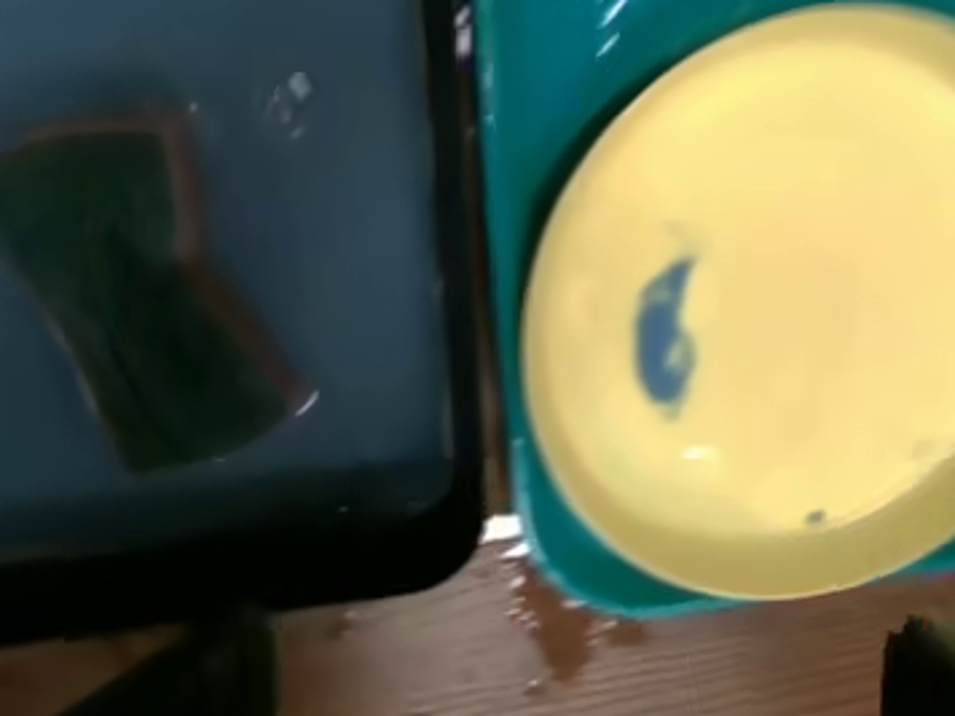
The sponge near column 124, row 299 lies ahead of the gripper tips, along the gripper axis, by 14 centimeters.
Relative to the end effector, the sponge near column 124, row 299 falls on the left.
